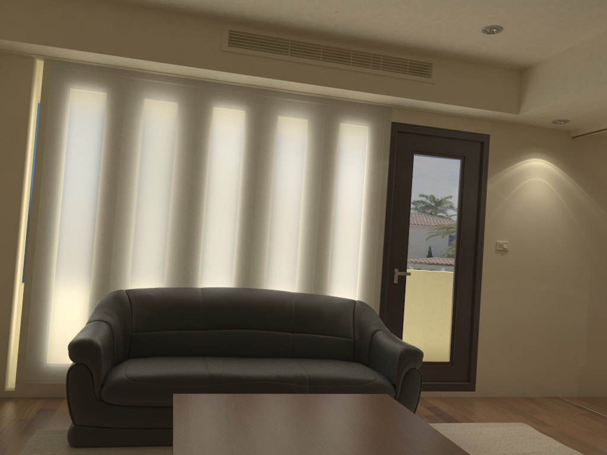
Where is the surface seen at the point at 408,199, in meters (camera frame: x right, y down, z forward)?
(0.96, -0.25, 4.80)

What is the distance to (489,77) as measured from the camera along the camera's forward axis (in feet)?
15.3

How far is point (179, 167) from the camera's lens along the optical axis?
14.0ft

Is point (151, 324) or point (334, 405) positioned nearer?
point (334, 405)

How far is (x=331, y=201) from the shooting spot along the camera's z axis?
15.0 feet

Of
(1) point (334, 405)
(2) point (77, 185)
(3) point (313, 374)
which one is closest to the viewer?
(1) point (334, 405)

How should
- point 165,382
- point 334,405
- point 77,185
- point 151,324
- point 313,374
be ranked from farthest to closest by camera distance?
point 77,185 > point 151,324 > point 313,374 > point 165,382 > point 334,405

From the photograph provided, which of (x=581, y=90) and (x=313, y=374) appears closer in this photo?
(x=313, y=374)

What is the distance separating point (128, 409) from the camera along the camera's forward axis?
3.17 m

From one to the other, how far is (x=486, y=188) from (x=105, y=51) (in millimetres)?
3494

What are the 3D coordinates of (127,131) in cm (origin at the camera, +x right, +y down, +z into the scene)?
(-140, -76, 418)

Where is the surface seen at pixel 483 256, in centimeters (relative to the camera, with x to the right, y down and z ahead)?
(170, 27, 494)

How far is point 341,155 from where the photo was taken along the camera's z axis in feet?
15.1

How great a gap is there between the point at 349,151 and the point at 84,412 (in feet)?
9.43

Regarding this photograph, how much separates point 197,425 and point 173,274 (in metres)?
2.11

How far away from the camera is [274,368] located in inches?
138

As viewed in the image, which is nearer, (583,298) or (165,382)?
(165,382)

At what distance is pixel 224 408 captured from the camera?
253 centimetres

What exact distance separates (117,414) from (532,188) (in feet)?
13.6

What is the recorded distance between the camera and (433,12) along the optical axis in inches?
146

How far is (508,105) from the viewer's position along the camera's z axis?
4.70 m

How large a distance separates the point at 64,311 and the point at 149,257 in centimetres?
75

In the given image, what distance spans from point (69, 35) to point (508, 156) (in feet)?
12.9
